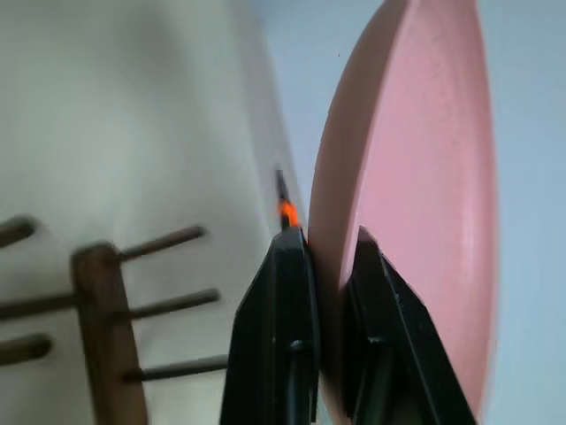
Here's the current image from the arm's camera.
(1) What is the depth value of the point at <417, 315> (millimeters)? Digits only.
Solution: 66
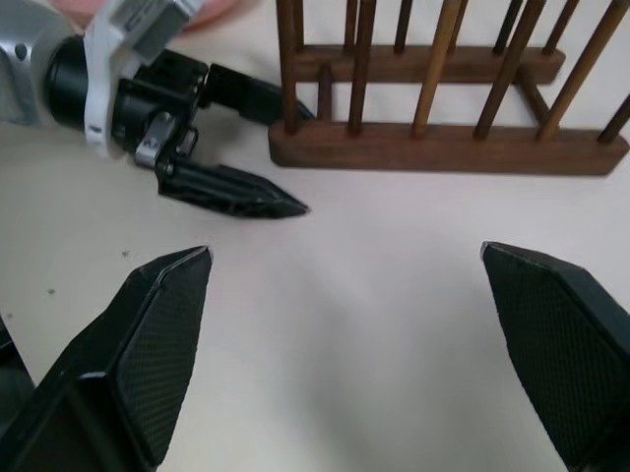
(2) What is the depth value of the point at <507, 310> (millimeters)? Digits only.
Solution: 90
